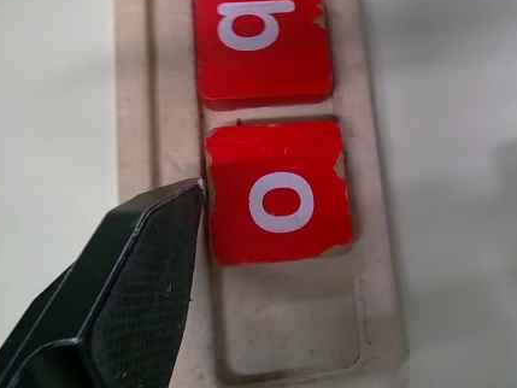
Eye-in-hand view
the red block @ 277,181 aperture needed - 3 cm
